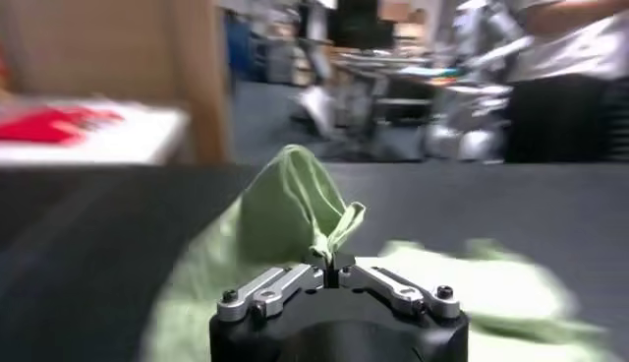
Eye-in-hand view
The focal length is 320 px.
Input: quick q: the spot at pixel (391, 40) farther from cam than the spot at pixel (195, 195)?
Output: yes
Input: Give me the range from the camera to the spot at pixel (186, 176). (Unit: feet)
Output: 1.9
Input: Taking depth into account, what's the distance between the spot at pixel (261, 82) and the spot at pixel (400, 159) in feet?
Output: 14.0
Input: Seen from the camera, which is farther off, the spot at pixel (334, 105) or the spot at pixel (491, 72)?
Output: spot at pixel (334, 105)
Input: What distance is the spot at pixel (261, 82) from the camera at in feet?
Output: 20.9
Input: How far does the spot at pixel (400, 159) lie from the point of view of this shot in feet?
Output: 9.7
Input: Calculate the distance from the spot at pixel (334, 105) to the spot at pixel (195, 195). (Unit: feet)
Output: 10.5
